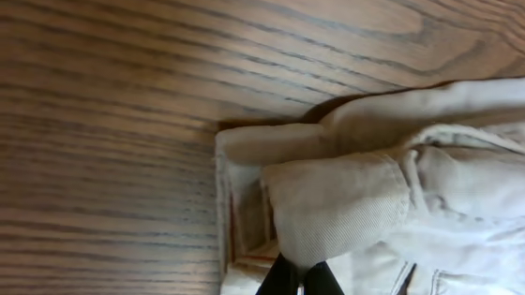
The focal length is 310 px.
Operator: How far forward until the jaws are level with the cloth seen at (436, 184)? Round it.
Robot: ~0.05 m
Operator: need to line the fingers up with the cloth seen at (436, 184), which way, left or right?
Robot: right
